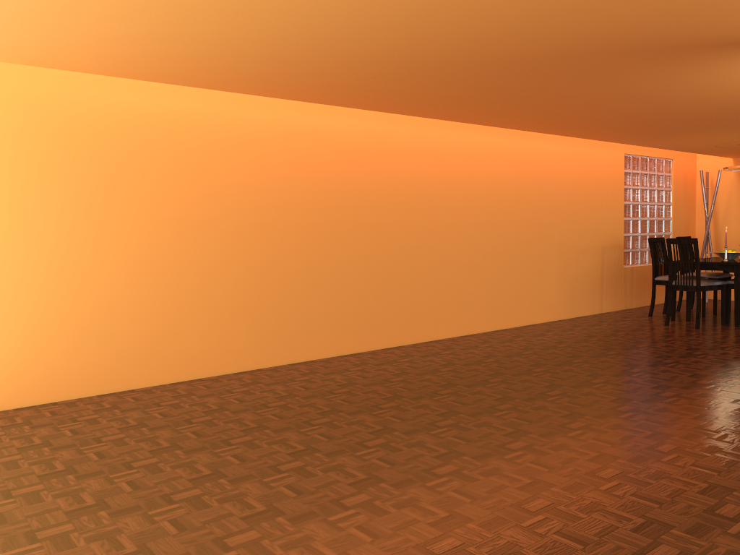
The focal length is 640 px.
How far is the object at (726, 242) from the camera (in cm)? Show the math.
Opposite edges: (725, 228), (725, 261)
Physical size ≈ 31.0 cm
Size in the image = 261 − 228 = 33 px
Depth = focal length × physical size / size in the image = 640 × 31.0 / 33 = 601.2 cm
